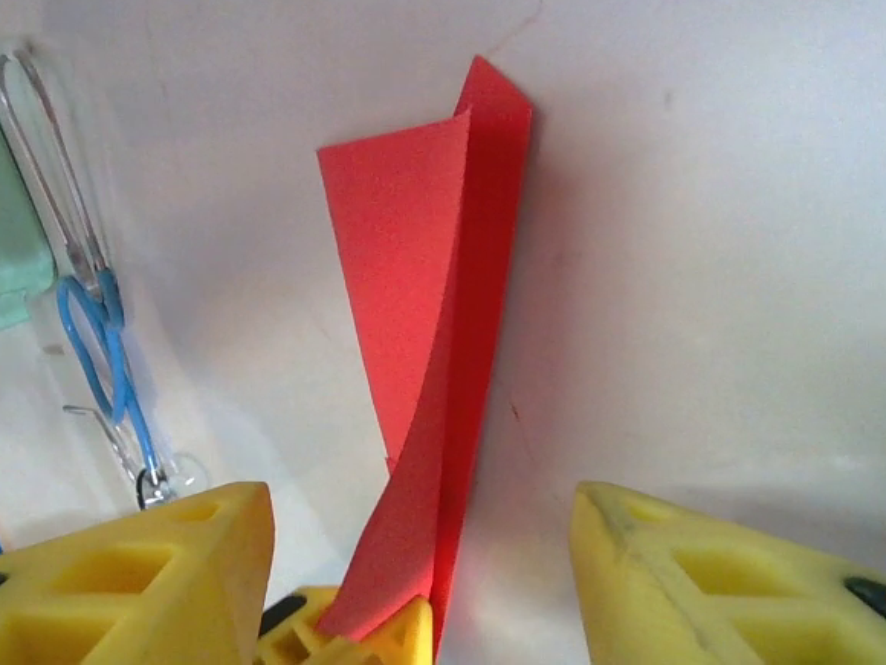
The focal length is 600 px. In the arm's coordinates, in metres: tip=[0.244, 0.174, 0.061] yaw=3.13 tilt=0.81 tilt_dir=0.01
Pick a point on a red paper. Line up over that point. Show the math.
Red paper: pixel (422, 197)
Spot straight below the gripper: (601, 382)
Gap right in the image: about -0.050 m
Gap up in the image: about 0.028 m
Image right, in the arm's axes = (cos(yaw), sin(yaw)) = (cos(3.13), sin(3.13)) = (-1.000, 0.012)
Image up, in the arm's axes = (-sin(yaw), cos(yaw)) = (-0.012, -1.000)
Move = gap right * image right + gap up * image up = -0.050 * (-1.000, 0.012) + 0.028 * (-0.012, -1.000) = (0.050, -0.029) m
New position = tip + move = (0.244, 0.174) + (0.050, -0.029) = (0.294, 0.145) m
Length of the move = sqrt(0.050^2 + (-0.029)^2) = 0.058 m
Lined up to begin with (within 0.02 m)? 0.058 >= 0.02, so no
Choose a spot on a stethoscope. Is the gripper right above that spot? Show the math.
Stethoscope: pixel (89, 289)
Spot straight below the gripper: (601, 382)
Gap right in the image: about -0.389 m
Gap up in the image: about -0.121 m (measured parallel to the ground, though from here the point appears above the landing spot)
Image right, in the arm's axes = (cos(yaw), sin(yaw)) = (cos(3.13), sin(3.13)) = (-1.000, 0.012)
Image up, in the arm's axes = (-sin(yaw), cos(yaw)) = (-0.012, -1.000)
Move = gap right * image right + gap up * image up = -0.389 * (-1.000, 0.012) + (-0.121) * (-0.012, -1.000) = (0.390, 0.116) m
New position = tip + move = (0.244, 0.174) + (0.390, 0.116) = (0.634, 0.290) m
Length of the move = sqrt(0.390^2 + 0.116^2) = 0.407 m
Lined up (within 0.02 m)? 0.407 >= 0.02, so no
